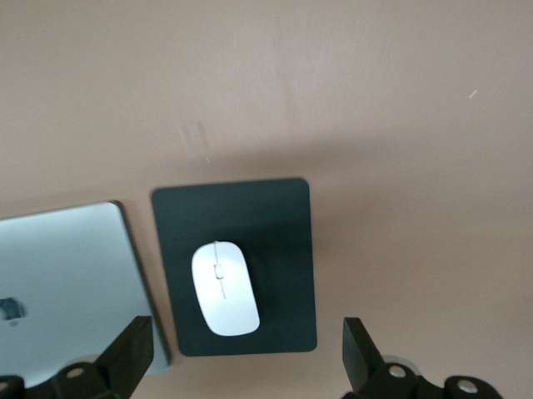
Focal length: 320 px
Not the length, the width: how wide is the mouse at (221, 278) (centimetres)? ~5.7 cm
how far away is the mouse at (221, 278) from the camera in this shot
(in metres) ~0.331 m
